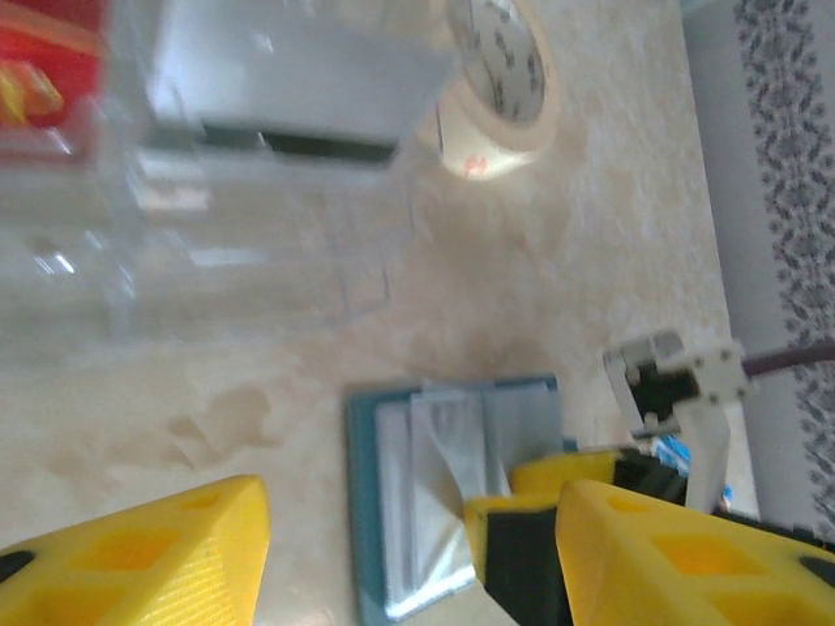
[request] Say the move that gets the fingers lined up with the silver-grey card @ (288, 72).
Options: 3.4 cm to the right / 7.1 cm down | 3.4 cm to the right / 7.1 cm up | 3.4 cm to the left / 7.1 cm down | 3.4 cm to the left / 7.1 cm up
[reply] 3.4 cm to the left / 7.1 cm up
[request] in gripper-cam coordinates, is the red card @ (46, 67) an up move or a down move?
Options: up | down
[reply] up
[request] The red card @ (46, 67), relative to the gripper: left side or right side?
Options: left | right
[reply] left
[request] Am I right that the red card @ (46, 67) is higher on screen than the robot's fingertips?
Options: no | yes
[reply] yes
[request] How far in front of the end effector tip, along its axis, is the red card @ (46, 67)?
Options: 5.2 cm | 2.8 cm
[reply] 5.2 cm
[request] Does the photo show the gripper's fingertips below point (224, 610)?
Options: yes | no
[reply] no
